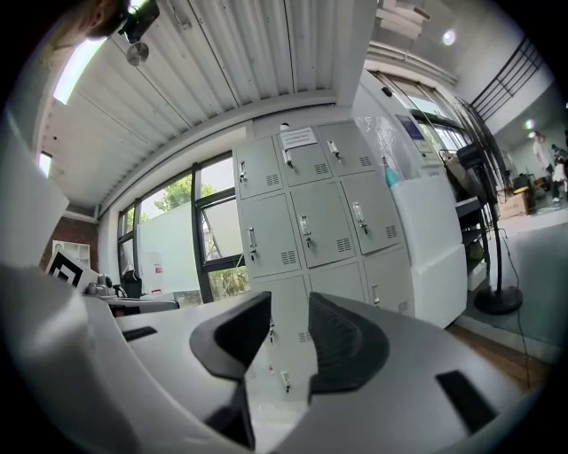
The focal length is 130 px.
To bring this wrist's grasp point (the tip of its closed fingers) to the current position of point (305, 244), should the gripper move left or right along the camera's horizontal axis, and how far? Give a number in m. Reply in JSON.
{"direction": "right", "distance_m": 0.099}

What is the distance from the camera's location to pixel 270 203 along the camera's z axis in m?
0.728

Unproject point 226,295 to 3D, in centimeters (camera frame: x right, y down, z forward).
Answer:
(-73.3, 81.5, 143.5)

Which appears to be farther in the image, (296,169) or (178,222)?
(178,222)

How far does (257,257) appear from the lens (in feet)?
2.264

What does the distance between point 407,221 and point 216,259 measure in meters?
1.785

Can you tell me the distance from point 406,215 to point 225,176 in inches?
77.48

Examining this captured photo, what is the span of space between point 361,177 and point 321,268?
558mm

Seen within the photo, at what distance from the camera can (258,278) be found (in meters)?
0.673

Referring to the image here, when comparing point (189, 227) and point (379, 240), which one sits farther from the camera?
point (189, 227)

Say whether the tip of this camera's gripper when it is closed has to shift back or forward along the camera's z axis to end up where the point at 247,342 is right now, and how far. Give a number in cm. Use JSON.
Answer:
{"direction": "back", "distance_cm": 3.4}

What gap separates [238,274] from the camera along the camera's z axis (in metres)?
1.443

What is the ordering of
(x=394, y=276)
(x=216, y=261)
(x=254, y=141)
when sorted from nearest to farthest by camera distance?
(x=394, y=276) → (x=254, y=141) → (x=216, y=261)

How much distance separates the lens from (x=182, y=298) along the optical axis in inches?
59.10

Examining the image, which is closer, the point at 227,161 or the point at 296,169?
the point at 296,169

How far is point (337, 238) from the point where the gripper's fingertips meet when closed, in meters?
0.610

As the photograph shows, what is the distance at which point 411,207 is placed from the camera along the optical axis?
58.1cm

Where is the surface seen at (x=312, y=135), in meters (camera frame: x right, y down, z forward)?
(0.165, -0.611, 0.771)

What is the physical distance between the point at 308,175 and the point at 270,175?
0.731ft

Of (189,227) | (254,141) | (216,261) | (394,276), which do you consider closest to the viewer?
(394,276)

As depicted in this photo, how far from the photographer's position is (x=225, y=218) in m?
1.603

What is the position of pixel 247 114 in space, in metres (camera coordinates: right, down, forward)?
(-0.492, -1.380, 1.308)

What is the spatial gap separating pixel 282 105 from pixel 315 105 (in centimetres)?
43.0

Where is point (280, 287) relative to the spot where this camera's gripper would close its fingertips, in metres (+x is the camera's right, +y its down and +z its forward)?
(-0.032, 0.253, 0.547)

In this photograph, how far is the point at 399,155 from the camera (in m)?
0.729

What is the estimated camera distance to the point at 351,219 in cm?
66.5

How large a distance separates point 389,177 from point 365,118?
63.7cm
